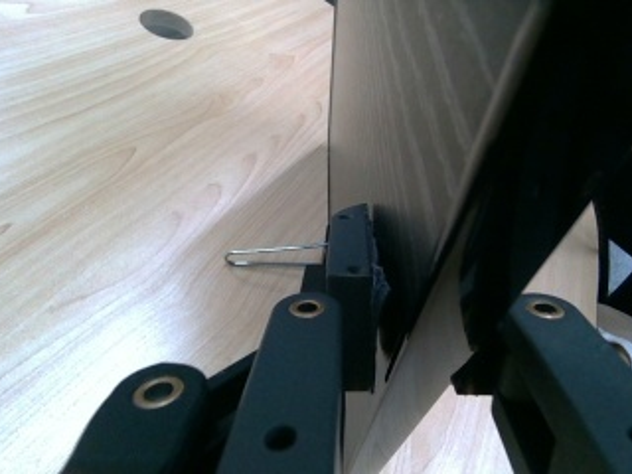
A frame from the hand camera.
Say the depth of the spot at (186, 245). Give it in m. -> 0.298 m
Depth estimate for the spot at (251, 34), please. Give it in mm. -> 477 mm
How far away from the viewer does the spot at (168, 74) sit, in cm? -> 39.4 cm
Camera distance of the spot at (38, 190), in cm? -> 28.7 cm
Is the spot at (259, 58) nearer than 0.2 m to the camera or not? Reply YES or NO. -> NO
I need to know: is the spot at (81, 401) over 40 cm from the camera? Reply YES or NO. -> NO
